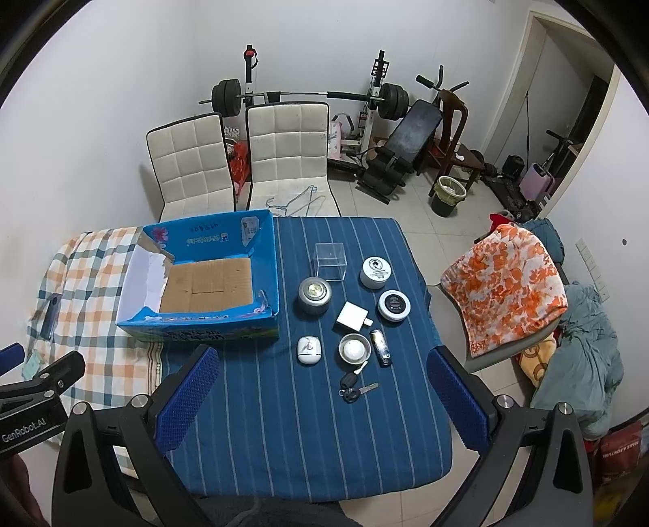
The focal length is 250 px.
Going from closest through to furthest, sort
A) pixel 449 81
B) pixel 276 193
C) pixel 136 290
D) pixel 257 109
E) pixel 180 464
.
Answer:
pixel 180 464, pixel 136 290, pixel 257 109, pixel 276 193, pixel 449 81

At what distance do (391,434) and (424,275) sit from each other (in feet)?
4.187

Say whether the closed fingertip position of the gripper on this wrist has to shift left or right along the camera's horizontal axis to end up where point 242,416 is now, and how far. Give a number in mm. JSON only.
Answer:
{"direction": "left", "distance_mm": 154}

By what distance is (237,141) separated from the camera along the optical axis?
5.878ft

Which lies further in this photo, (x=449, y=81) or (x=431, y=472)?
(x=449, y=81)

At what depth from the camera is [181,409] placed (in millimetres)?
77

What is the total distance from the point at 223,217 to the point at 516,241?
34.16 inches

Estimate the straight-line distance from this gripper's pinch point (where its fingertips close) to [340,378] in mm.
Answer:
379

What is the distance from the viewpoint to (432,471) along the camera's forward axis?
0.357 metres

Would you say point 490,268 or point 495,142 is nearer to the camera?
point 490,268

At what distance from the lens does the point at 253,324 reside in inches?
16.76

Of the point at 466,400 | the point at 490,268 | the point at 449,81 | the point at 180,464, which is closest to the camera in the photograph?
the point at 466,400

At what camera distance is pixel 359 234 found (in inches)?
26.41

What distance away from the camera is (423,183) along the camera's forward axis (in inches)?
82.92

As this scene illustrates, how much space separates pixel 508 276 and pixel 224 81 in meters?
2.097

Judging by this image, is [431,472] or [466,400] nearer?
[466,400]

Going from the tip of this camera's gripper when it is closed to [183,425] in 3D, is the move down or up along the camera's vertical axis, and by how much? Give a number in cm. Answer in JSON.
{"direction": "down", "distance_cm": 2.4}

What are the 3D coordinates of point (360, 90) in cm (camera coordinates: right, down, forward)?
(34.3, -164.5, 175.8)

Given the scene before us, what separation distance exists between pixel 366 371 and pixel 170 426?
1.506 feet

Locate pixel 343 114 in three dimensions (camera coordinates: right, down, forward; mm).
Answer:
(190, -1449, 1914)

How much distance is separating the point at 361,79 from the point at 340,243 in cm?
197.7

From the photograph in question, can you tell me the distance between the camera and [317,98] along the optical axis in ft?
5.680

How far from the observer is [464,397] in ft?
0.248

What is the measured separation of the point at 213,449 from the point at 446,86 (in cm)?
272.1

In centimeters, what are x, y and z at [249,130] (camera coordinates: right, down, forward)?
(-34.8, -69.1, 101.1)

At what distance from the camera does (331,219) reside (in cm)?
69.2

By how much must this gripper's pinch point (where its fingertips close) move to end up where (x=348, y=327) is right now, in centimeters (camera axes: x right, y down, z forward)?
(5.2, 7.1, 37.3)
